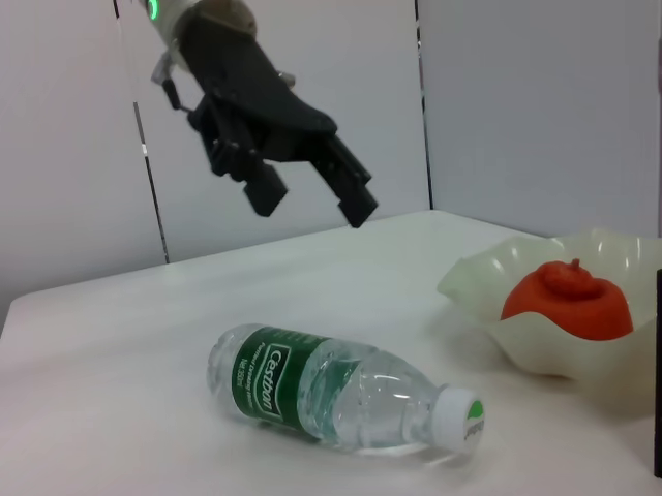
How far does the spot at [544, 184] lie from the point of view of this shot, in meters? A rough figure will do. Roughly 0.73 m from the viewpoint.
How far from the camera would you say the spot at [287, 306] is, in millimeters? It's 627 mm away.
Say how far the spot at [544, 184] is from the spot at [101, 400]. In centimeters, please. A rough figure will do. Around 53 cm, point to point.
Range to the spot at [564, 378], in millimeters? That's 425 mm.
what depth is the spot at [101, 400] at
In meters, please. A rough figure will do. Approximately 0.47 m.
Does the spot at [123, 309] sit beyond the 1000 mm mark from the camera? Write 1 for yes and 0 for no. 0
